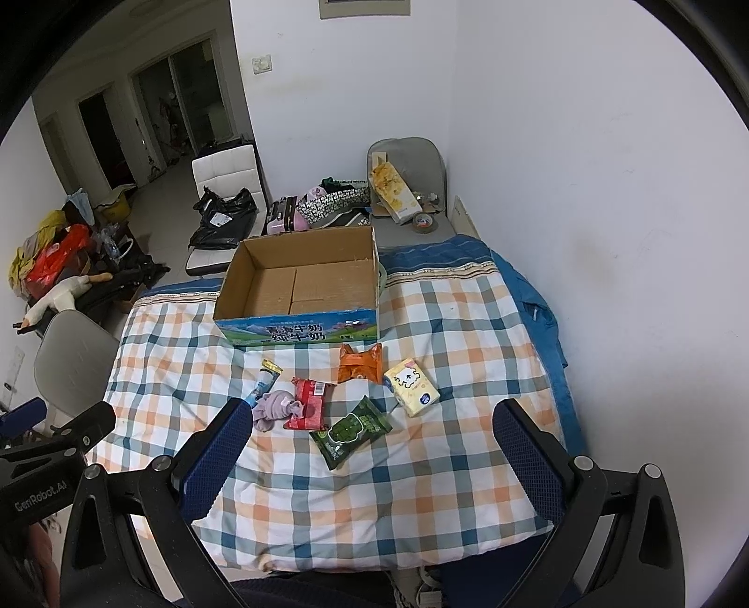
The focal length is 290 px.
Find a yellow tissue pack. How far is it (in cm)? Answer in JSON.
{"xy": [412, 386], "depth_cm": 51.5}
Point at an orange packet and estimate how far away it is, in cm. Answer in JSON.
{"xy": [359, 363], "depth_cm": 54.4}
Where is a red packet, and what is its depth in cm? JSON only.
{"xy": [308, 403], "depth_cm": 51.1}
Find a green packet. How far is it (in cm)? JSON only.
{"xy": [351, 431], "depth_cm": 47.5}
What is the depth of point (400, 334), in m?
0.60
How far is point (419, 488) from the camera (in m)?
0.44
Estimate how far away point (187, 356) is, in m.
0.60
